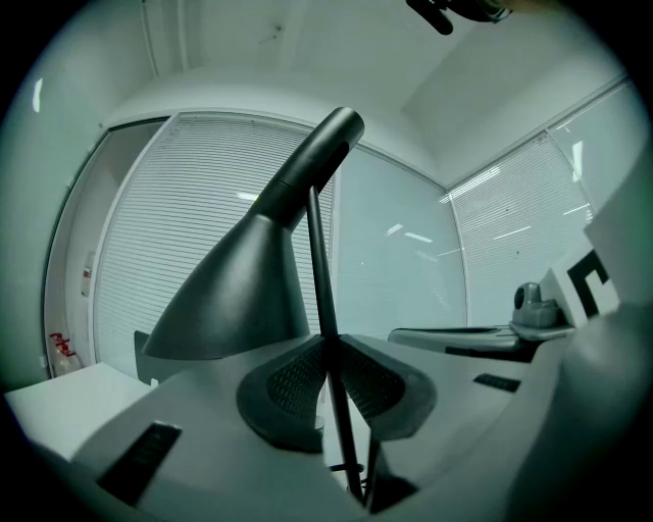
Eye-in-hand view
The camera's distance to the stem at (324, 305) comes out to 11 cm.
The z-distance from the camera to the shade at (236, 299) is 9 cm.
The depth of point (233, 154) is 67 cm.
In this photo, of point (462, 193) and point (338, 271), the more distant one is point (462, 193).
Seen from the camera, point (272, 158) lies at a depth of 75 cm.
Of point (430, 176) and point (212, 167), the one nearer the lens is point (212, 167).
